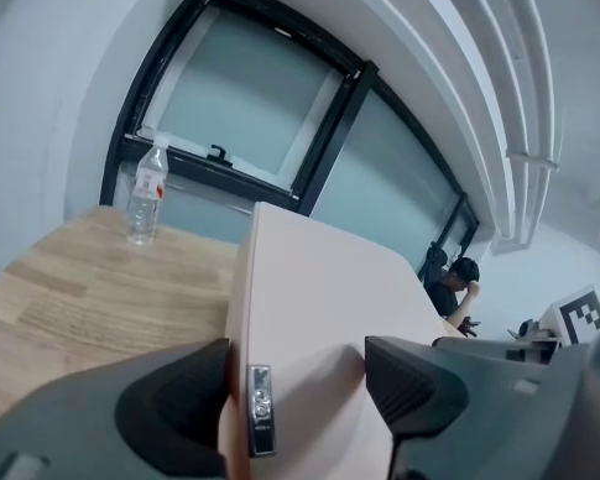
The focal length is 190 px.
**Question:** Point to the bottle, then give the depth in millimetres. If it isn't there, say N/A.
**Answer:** x=144, y=193, 307 mm

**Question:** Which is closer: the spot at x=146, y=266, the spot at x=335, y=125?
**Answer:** The spot at x=146, y=266.

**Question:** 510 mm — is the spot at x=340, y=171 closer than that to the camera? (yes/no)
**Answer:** No.

